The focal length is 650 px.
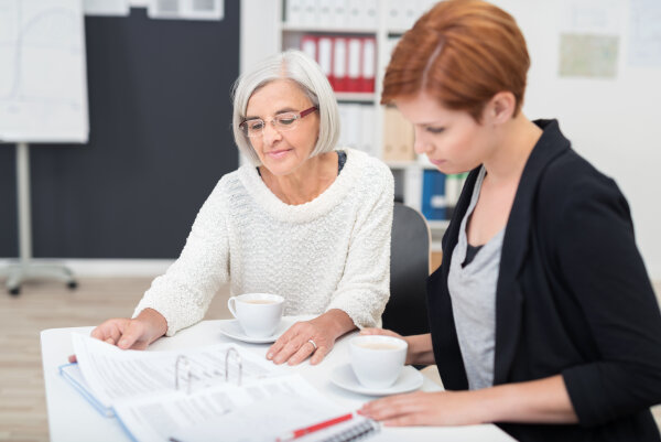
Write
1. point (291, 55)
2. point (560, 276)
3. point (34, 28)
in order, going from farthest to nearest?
1. point (34, 28)
2. point (291, 55)
3. point (560, 276)

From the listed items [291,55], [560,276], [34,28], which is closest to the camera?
[560,276]

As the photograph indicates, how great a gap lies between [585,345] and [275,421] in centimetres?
44

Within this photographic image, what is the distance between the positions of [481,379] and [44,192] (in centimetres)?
410

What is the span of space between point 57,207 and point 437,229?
8.65 ft

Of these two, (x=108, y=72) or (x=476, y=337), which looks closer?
(x=476, y=337)

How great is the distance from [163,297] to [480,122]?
2.32 feet

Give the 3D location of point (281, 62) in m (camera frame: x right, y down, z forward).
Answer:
(-0.11, -0.37, 1.50)

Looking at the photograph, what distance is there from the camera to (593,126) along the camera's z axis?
470 centimetres

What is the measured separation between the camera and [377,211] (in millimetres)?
1590

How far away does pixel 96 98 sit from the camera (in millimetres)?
4477

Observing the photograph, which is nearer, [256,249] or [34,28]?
[256,249]

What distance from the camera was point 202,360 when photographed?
1015 mm

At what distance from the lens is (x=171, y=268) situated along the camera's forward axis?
143cm

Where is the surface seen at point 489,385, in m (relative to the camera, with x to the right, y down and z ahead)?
(0.26, 0.27, 1.05)

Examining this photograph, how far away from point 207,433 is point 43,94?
3.85 m

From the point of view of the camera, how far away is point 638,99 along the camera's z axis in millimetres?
4707

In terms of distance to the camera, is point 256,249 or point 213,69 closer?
point 256,249

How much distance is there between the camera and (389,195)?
162cm

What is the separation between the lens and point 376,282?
1.49m

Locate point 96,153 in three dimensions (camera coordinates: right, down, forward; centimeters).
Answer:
(-163, -47, 452)

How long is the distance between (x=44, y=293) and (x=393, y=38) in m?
2.72

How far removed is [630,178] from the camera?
4766 mm
